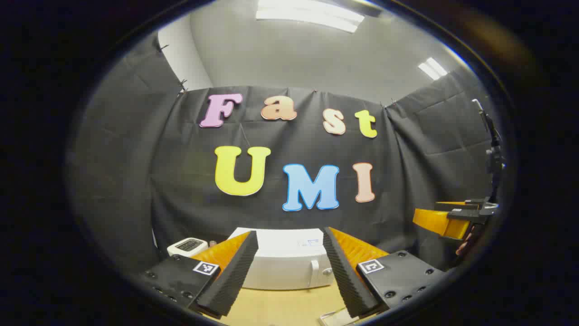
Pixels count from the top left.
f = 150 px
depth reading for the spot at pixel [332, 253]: 9.9 centimeters
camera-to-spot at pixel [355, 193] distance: 92.5 centimeters
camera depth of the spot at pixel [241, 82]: 220.6 centimeters
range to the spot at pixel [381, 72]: 153.6 centimeters
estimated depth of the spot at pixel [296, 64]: 178.2 centimeters
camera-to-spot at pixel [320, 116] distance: 107.9 centimeters
